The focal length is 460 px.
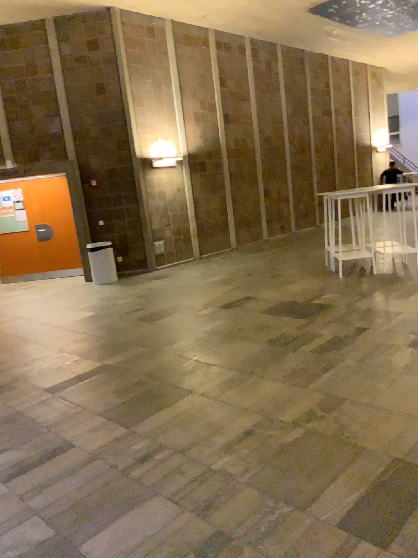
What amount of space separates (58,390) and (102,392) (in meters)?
0.40

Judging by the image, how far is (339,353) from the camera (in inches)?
147

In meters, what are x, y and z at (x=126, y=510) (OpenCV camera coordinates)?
(-0.39, 1.12, 2.18)

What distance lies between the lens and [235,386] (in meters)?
3.38

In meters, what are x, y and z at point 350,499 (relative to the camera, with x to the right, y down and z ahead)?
(0.64, 1.01, 2.07)

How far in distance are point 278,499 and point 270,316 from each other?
2.88 metres

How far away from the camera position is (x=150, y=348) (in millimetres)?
4375

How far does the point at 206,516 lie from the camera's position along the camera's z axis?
207 centimetres

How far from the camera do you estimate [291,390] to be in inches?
126

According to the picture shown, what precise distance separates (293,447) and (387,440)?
496 mm

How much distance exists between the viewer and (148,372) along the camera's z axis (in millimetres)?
3812

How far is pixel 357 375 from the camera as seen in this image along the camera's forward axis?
330cm

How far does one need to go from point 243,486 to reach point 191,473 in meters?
0.30

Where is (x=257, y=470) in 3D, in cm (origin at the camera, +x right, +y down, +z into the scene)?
(25, 101, 235)

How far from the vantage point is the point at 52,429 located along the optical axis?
3.05 metres

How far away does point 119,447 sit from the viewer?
108 inches
